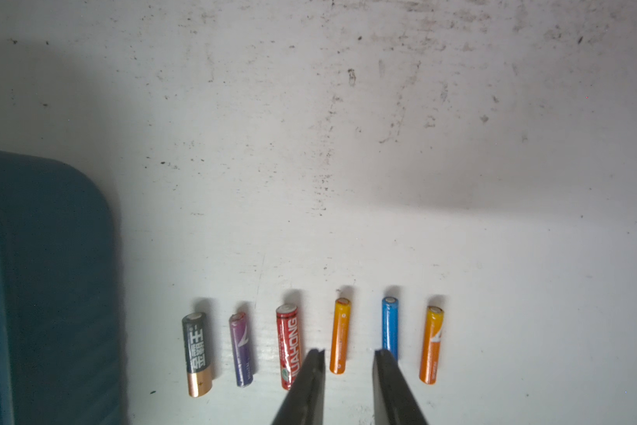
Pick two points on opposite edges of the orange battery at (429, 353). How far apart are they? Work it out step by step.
True size ~ 4.5 cm
Edge pixels: (426, 383), (436, 306)
Size in pixels = sqrt((436 - 426)**2 + (383 - 306)**2) = 78 px
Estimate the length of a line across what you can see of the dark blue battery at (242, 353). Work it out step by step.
True size ~ 4.5 cm
Edge pixels: (237, 313), (246, 385)
Size in pixels = sqrt((246 - 237)**2 + (385 - 313)**2) = 73 px
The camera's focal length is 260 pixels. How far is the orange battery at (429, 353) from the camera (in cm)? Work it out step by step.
Depth = focal length * true size / size in pixels = 260 * 4.5 / 78 = 15.0 cm
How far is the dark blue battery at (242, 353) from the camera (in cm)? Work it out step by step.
Depth = focal length * true size / size in pixels = 260 * 4.5 / 73 = 16.0 cm
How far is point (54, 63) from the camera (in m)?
0.16
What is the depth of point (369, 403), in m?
0.17
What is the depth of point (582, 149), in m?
0.15
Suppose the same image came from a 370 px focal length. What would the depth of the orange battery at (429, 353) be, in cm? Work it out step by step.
Depth = focal length * true size / size in pixels = 370 * 4.5 / 78 = 21.3 cm
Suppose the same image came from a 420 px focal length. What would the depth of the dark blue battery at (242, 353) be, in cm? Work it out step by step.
Depth = focal length * true size / size in pixels = 420 * 4.5 / 73 = 25.9 cm
